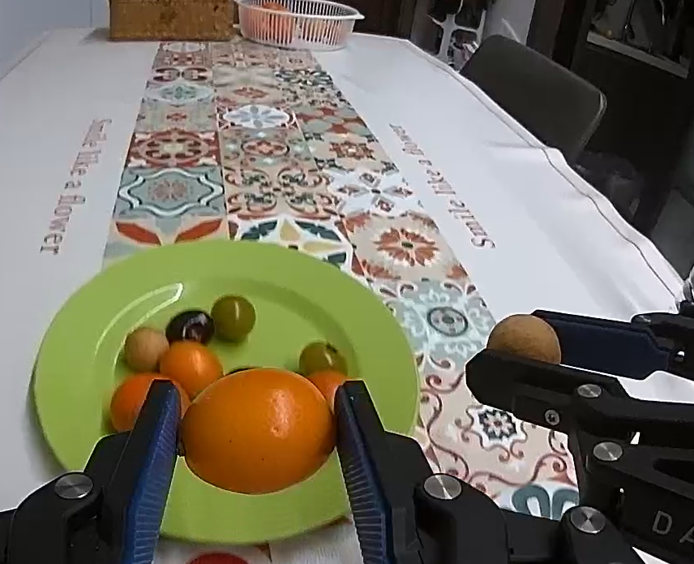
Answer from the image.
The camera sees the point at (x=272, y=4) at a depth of 0.994 m.
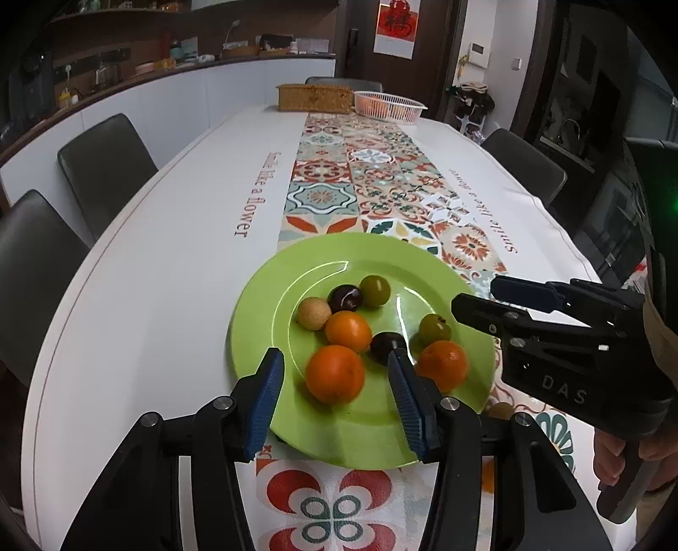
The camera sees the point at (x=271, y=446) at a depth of 0.152 m.
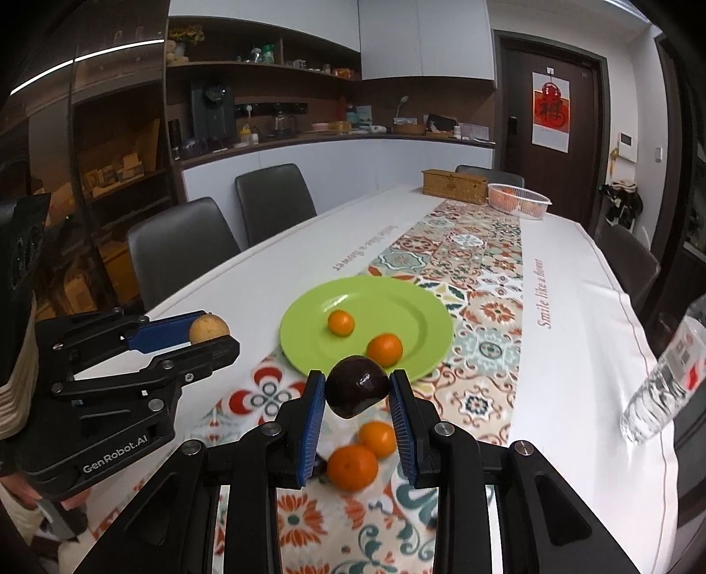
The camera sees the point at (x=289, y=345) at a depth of 0.312 m.
